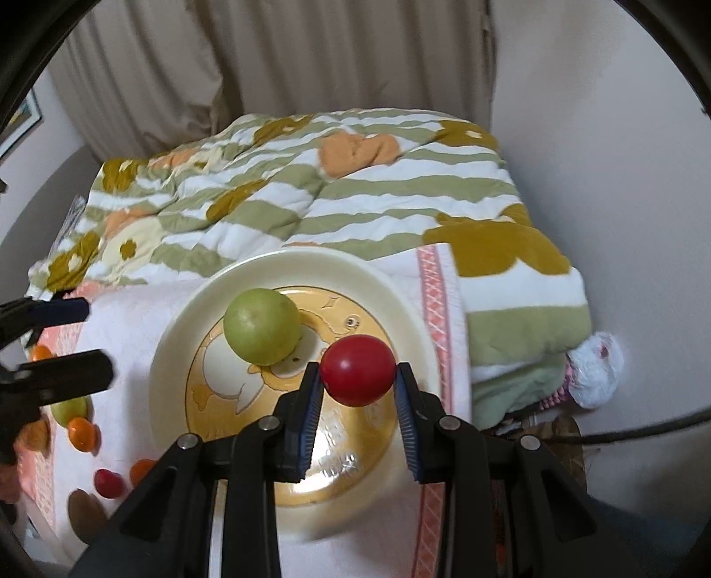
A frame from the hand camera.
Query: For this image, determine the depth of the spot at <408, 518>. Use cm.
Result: 12.2 cm.
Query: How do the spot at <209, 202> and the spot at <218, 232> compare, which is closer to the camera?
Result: The spot at <218, 232>.
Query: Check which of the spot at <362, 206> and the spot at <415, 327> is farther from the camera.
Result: The spot at <362, 206>.
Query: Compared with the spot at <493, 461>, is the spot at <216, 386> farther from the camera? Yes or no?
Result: Yes.
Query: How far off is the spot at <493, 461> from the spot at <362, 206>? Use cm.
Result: 55.4 cm.
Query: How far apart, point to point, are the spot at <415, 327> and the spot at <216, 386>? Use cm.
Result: 14.8 cm.
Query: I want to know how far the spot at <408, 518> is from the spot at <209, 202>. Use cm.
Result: 76.6 cm.
